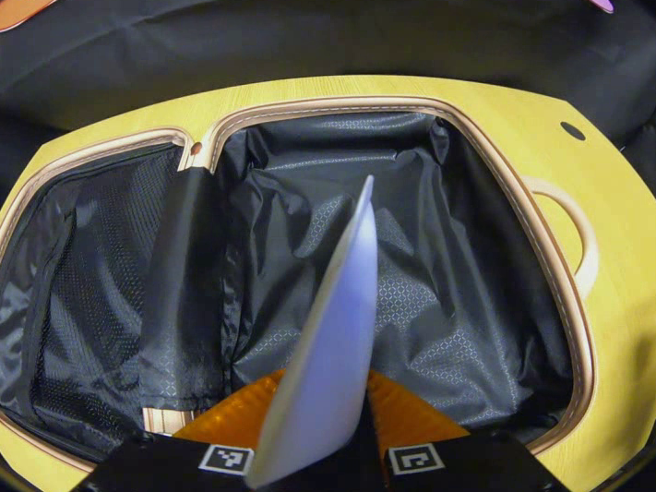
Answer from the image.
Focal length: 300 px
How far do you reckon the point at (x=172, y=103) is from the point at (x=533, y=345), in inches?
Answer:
approx 20.7 inches
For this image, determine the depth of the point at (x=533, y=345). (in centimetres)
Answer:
Looks like 15.1 centimetres.
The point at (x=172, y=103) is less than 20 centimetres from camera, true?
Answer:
No
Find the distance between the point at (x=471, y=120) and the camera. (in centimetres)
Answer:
It's 20.6 centimetres away.
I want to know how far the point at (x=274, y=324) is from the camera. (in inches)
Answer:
Approximately 7.4 inches.
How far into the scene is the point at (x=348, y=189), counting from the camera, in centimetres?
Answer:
24.1 centimetres or so.
